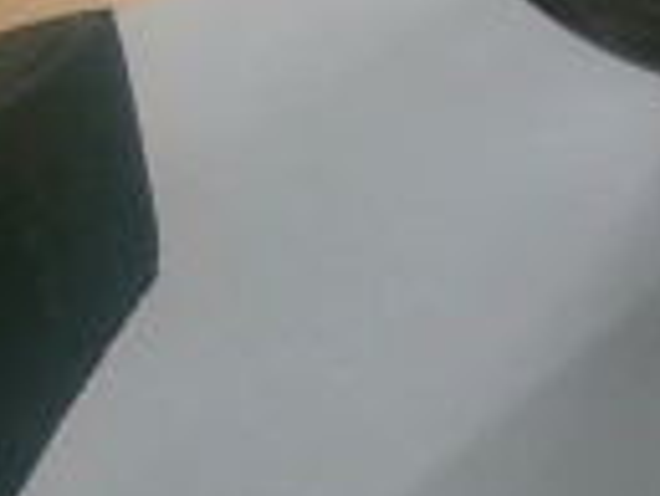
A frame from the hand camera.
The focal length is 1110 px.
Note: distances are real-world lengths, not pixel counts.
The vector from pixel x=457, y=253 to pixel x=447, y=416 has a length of 1.5 in.
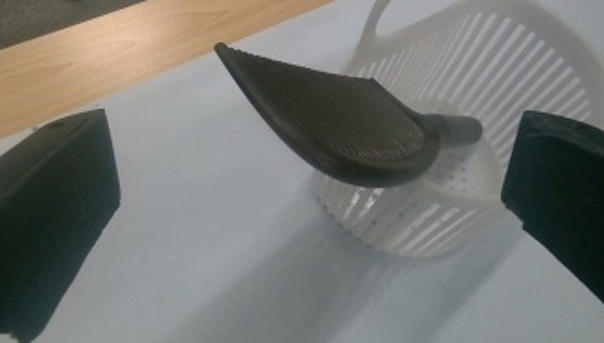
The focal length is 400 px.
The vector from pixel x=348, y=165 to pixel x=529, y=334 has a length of 7.3 in.
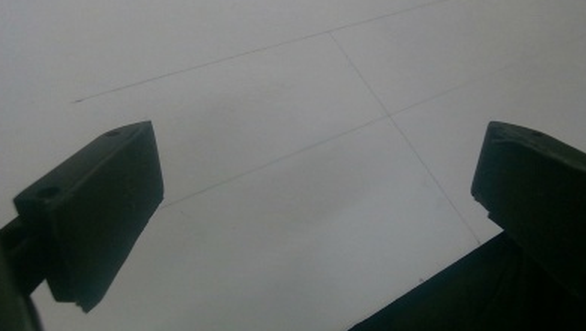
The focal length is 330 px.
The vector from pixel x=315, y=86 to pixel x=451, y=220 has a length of 5.3 in.
